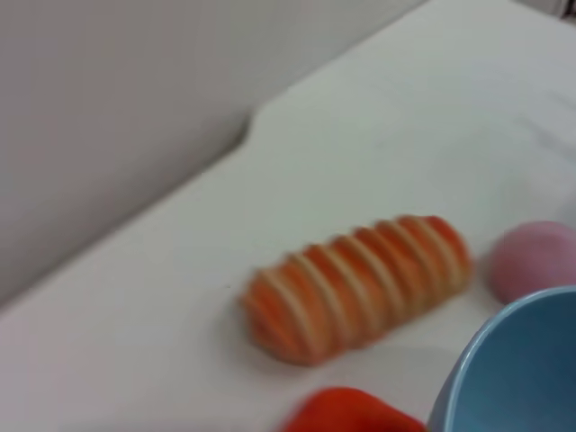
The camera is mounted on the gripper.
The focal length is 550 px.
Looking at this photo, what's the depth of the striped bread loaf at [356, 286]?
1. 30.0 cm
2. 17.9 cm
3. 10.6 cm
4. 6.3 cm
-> 1
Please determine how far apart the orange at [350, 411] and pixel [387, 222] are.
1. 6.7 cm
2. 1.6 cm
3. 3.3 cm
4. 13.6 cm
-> 4
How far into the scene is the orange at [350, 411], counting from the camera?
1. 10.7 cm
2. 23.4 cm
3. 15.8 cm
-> 2
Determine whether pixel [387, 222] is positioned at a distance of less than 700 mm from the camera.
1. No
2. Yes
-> 2
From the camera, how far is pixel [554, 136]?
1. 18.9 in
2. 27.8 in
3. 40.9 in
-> 1
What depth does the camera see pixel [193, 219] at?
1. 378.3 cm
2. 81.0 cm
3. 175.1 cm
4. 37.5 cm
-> 4
